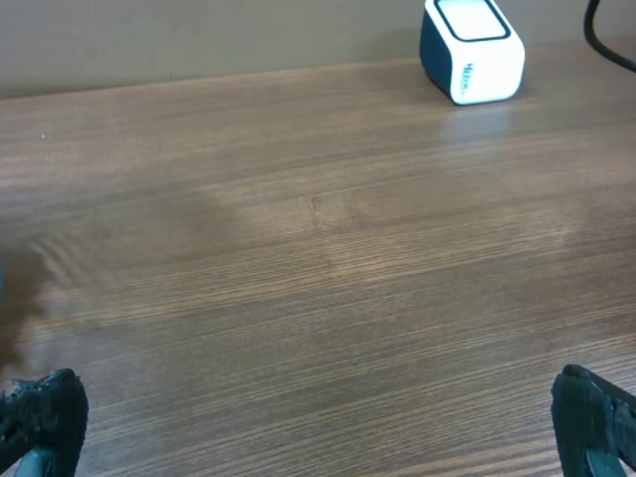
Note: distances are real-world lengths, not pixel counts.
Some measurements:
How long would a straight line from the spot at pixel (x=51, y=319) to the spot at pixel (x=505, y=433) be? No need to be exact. They're about 284 millimeters apart.
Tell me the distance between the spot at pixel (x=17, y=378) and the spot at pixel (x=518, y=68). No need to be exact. Approximately 527 millimeters.
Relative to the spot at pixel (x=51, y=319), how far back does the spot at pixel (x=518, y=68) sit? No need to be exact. 184 millimeters.
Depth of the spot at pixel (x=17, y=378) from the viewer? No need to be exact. The depth is 252 millimeters.
